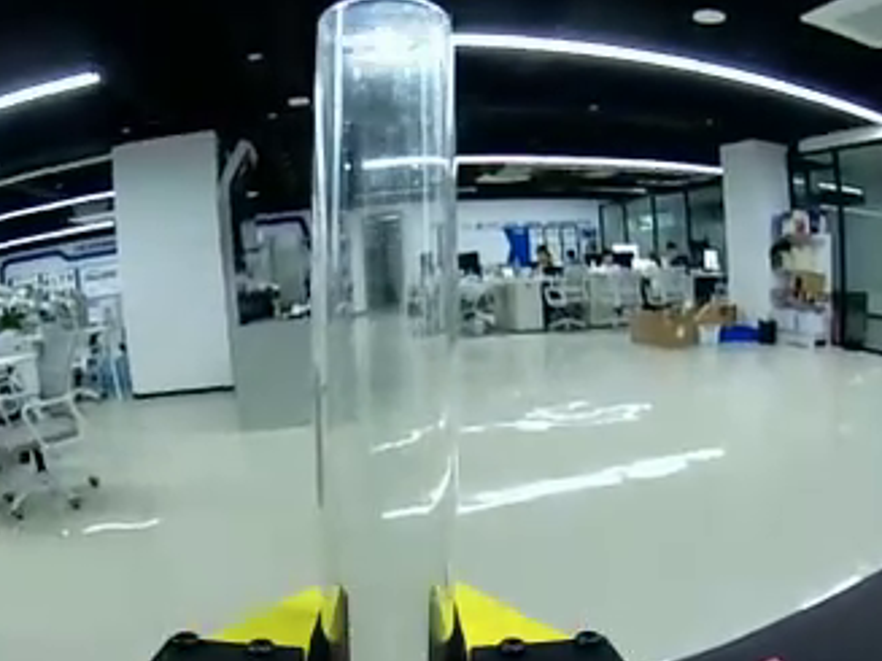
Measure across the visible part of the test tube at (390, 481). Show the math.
Real size ~ 2.2 cm
Edge pixels: (319, 481), (454, 481)
Size in pixels = 454 - 319 = 135 px
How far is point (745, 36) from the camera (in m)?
3.062
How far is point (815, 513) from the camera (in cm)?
201.0
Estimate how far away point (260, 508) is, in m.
2.590
